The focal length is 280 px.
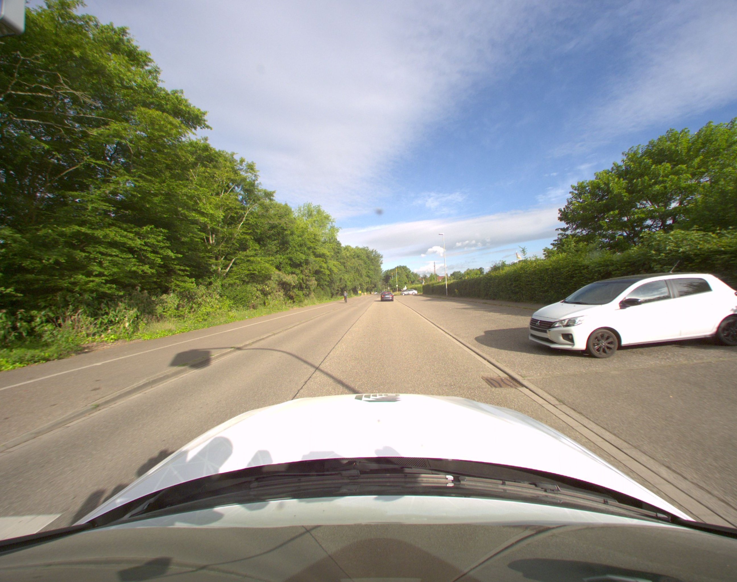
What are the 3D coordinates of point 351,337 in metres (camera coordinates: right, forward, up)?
(-0.74, 9.04, -1.56)

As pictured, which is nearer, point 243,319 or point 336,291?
point 243,319

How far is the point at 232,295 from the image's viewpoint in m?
19.3

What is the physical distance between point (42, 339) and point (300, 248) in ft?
82.3

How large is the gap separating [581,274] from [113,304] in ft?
64.6

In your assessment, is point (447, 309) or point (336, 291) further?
point (336, 291)

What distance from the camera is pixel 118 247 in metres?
11.4

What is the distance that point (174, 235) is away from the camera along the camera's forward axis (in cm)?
1386

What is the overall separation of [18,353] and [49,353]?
2.26 ft

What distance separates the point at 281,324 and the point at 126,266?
638cm

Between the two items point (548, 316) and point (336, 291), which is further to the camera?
point (336, 291)

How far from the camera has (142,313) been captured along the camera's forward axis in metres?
11.3

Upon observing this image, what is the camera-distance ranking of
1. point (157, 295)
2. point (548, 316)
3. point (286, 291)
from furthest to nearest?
point (286, 291)
point (157, 295)
point (548, 316)

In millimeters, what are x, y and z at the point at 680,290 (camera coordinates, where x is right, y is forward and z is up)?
(6716, 6030, -14)

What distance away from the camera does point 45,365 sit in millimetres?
6490

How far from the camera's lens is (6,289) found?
6865mm

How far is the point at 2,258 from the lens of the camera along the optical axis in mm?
8621

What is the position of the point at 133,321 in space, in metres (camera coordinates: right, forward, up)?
(-9.23, 10.61, -1.21)

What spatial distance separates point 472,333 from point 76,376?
32.0 ft

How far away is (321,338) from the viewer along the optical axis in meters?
9.23

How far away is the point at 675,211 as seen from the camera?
15.1m

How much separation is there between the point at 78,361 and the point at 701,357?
1309 cm

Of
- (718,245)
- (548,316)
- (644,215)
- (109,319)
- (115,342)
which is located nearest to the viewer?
(548,316)
